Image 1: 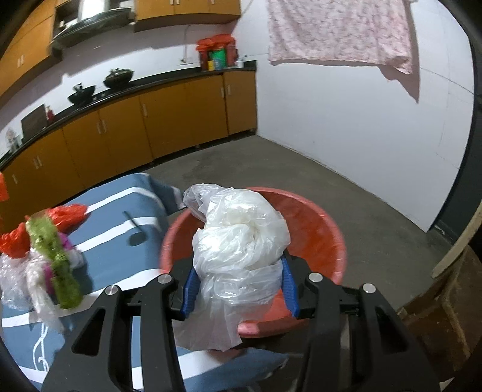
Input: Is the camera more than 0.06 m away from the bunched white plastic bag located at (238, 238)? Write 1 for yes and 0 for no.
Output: 1
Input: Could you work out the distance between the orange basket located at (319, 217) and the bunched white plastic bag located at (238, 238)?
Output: 0.24 m
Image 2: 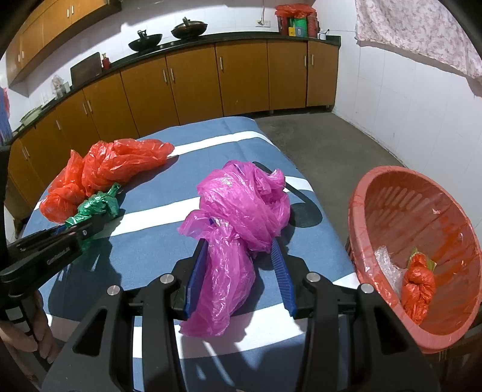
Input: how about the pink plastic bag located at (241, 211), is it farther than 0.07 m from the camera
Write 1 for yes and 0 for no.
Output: 1
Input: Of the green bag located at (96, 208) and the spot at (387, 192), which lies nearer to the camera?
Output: the green bag located at (96, 208)
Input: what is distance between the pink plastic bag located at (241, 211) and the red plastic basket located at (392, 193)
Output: 0.28 m
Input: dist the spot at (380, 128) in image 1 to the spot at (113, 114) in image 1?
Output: 1.91 m
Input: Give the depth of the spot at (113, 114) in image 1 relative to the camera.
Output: 1.13 m
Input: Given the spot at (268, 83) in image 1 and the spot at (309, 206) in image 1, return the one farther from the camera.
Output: the spot at (268, 83) in image 1
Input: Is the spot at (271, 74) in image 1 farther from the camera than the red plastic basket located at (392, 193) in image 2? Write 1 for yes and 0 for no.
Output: 1
